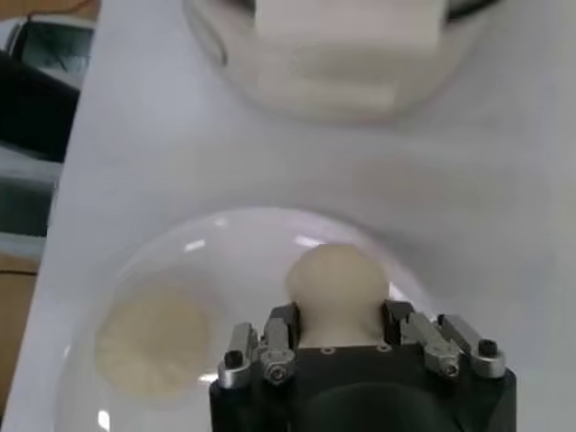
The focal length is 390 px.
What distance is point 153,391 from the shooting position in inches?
11.55

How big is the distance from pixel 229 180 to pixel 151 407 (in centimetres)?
19.8

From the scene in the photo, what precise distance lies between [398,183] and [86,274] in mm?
283

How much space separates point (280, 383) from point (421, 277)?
8.94 inches

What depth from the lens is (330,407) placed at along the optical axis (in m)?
0.125

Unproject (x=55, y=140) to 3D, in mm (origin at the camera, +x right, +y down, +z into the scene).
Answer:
(-473, -155, 835)

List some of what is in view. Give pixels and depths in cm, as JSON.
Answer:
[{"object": "plate", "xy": [219, 247], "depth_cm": 32.4}]

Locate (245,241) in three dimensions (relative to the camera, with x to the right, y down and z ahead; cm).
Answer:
(-3.4, 2.1, 32.5)

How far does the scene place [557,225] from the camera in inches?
13.40

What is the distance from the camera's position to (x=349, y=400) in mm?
126

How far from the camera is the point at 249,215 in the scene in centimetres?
32.2

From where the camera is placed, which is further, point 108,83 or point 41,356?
point 108,83

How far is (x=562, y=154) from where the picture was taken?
1.159 feet

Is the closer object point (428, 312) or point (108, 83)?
point (428, 312)

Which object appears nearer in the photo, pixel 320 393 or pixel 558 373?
pixel 320 393

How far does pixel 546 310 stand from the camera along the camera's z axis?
1.070 ft

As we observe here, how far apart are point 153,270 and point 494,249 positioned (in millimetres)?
297

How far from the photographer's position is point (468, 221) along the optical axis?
0.343 meters
